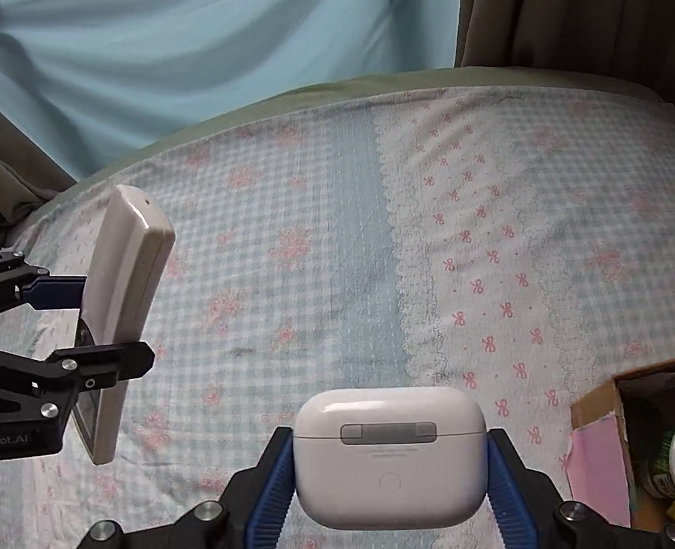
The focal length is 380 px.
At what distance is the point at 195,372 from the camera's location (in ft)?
1.254

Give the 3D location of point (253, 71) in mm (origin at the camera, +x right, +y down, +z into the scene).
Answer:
(-210, -484, 790)

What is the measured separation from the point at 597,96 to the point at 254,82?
719mm

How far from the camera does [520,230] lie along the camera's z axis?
0.378m

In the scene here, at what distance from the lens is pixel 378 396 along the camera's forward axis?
0.103 m

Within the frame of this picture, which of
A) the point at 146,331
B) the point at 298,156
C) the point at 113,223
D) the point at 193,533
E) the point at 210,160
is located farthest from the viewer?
the point at 210,160

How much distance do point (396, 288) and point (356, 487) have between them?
0.296m

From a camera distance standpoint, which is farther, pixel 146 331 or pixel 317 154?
pixel 317 154

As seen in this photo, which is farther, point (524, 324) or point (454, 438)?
point (524, 324)

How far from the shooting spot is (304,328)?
0.380 m

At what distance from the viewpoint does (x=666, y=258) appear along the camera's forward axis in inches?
12.45

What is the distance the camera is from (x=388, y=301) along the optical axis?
0.374m

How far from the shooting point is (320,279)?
40.4 centimetres

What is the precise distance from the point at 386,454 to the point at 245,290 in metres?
0.348

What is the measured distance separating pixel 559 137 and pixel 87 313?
22.01 inches

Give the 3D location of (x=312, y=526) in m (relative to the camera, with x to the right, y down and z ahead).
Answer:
(-0.028, 0.217, 0.278)

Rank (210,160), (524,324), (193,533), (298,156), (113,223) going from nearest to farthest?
1. (193,533)
2. (113,223)
3. (524,324)
4. (298,156)
5. (210,160)

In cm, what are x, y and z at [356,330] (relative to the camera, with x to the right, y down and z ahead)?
(1.9, 5.4, 36.6)

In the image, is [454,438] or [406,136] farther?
[406,136]

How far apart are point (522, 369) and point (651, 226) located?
0.866 ft

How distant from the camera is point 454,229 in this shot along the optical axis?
39.7 centimetres

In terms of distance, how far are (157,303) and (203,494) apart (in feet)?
0.788

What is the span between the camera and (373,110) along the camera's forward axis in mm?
526
